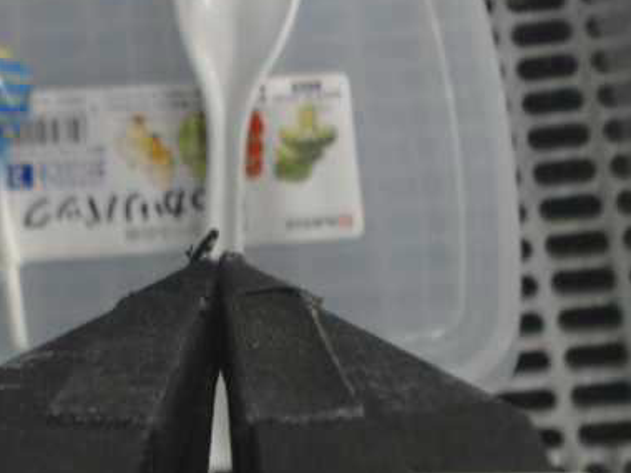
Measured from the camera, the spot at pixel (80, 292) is 31 centimetres away.
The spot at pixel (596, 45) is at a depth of 42 centimetres.
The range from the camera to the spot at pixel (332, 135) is 33 centimetres.
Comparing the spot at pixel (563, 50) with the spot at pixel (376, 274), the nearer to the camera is the spot at pixel (376, 274).
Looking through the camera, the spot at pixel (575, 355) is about 40 centimetres away.
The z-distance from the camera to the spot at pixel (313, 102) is 33 centimetres.
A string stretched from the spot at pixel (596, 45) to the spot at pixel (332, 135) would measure 15 centimetres.
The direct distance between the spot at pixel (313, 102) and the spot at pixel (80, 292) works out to 9 centimetres.
